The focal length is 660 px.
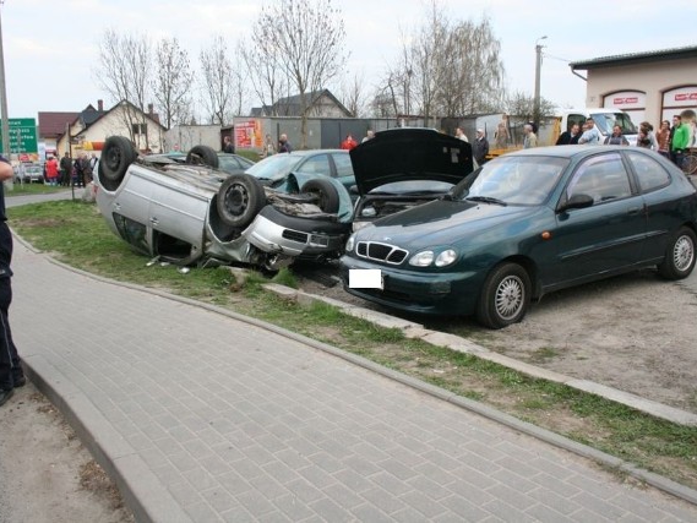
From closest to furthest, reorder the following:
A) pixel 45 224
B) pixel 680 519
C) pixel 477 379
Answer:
pixel 680 519 → pixel 477 379 → pixel 45 224

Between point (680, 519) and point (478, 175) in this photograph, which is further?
point (478, 175)

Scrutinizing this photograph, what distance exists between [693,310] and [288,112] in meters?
36.5

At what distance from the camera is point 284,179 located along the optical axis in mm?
11106

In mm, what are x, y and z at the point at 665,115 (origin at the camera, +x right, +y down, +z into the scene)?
(11046, -5076, 23031)

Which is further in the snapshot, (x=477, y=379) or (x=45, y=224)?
(x=45, y=224)

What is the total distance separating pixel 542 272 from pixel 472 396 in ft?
8.22

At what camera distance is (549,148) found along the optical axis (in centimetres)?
749

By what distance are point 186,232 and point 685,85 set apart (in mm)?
19781

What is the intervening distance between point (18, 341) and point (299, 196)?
440 centimetres

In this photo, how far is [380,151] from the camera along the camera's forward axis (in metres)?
8.50

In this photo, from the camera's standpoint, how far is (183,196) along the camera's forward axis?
8.91m

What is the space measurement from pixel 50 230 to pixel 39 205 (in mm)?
5782

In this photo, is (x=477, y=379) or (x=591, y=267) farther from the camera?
(x=591, y=267)

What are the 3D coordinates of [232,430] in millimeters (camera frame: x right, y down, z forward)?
(-688, 999, 3902)

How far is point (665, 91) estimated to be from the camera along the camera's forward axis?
22905 mm

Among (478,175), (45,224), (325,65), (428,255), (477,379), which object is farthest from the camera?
(325,65)

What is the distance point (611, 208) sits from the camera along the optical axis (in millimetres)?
7000

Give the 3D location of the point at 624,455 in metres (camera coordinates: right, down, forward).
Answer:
(1.48, 1.04, 3.54)

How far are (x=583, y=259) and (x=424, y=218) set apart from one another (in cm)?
168

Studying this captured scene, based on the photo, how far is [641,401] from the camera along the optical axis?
13.8ft

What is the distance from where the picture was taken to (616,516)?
2966mm

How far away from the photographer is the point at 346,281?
22.3ft
